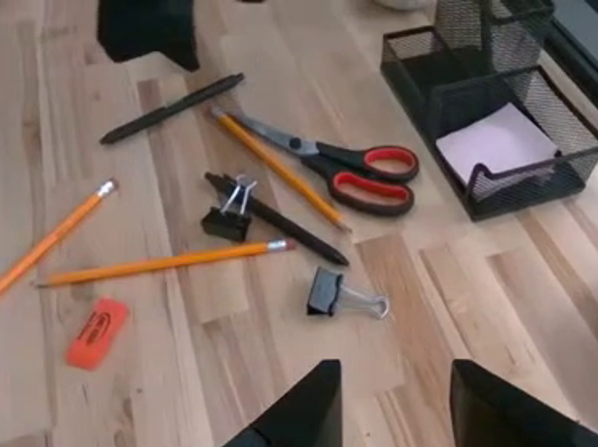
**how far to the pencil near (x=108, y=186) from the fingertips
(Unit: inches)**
15.0 inches

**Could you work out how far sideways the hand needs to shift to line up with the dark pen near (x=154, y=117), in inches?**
left 7.3 inches

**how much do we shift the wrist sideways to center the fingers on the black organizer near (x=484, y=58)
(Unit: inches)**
right 3.8 inches

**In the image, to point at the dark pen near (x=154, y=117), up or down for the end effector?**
up

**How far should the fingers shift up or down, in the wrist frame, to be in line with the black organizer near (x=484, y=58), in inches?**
up 3.3 inches

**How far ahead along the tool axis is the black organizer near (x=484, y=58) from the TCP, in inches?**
14.8 inches

